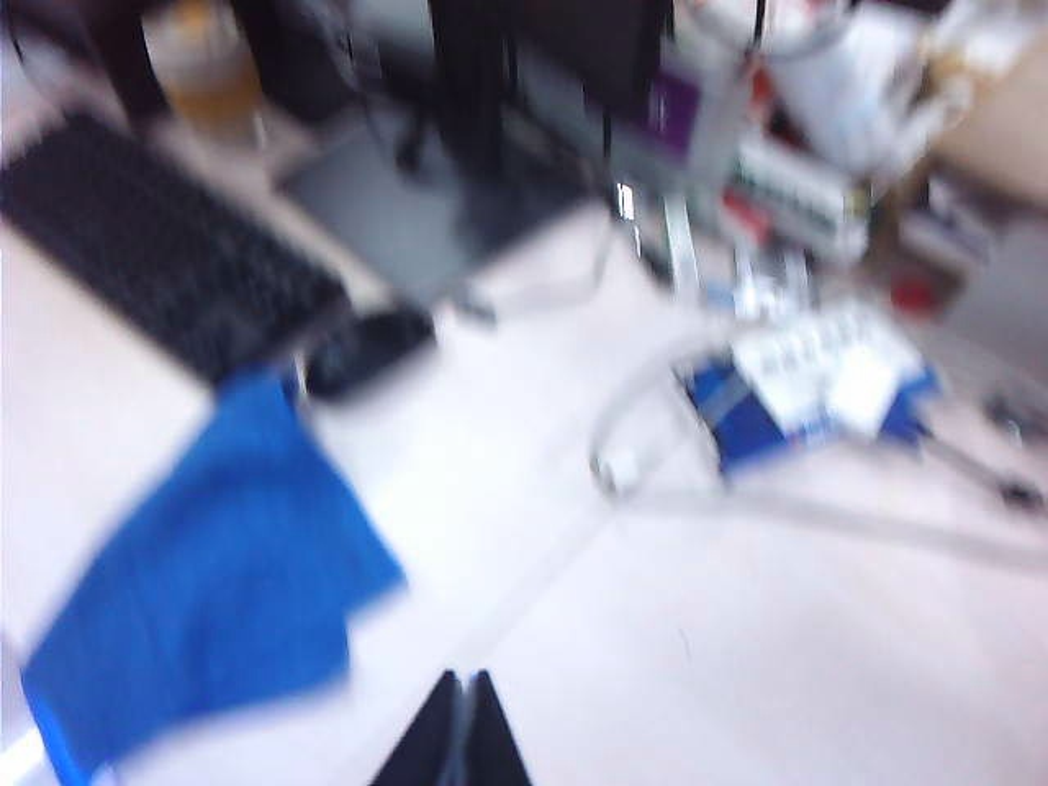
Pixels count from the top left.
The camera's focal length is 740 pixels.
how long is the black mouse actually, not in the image 10.4cm
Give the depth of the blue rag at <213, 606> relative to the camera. 48.7cm
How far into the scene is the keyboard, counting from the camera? 60.4cm
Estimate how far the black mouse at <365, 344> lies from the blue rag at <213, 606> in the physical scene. 21.4cm
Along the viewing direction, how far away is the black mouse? 57.9cm
